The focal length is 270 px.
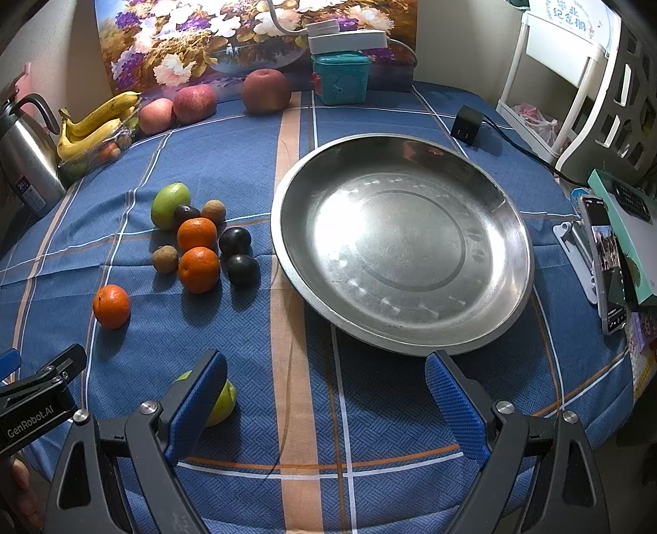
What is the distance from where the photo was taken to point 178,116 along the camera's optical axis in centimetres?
34.6

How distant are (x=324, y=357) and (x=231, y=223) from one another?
0.15 metres

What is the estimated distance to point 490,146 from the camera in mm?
327

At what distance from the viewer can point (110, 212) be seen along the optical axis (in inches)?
10.39

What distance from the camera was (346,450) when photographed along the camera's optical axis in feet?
0.48

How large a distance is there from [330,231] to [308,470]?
0.640 ft

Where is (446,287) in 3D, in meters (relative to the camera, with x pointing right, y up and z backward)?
(0.100, -0.017, -0.209)

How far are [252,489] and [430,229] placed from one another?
26.6cm

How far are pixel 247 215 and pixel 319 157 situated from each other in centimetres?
9.1

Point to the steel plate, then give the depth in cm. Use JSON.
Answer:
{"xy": [515, 225], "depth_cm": 21.0}

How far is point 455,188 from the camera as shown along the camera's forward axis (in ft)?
0.86

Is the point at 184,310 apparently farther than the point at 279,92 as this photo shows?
No

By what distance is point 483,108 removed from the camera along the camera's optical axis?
1.352 feet

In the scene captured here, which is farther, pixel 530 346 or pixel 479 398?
pixel 530 346

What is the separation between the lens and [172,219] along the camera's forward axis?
226 mm

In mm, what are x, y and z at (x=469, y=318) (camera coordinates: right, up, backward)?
(114, -40, -190)

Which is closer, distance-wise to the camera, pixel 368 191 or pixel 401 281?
pixel 401 281

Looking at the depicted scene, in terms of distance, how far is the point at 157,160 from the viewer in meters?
0.31
